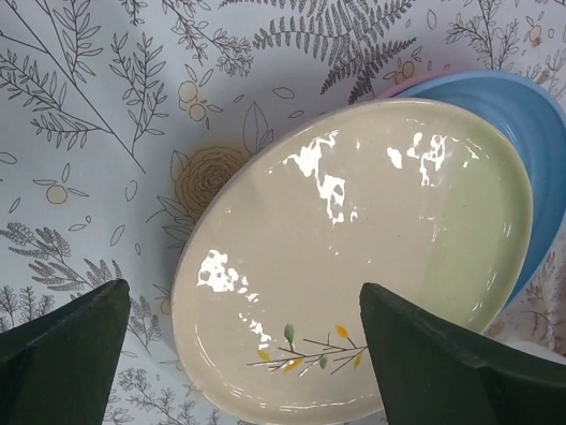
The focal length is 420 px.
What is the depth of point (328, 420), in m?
0.278
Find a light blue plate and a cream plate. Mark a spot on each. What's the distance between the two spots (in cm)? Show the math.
Light blue plate: pixel (507, 100), depth ≈ 22.5 cm
Cream plate: pixel (402, 194), depth ≈ 21.1 cm
Difference across the image ≈ 8.2 cm
Depth difference = 22.5 - 21.1 = 1.4 cm
Distance = sqrt(difference across the image^2 + depth difference^2) = sqrt(8.2^2 + 1.4^2) = 8.3 cm
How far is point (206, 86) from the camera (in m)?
0.196
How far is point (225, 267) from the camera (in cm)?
20.1
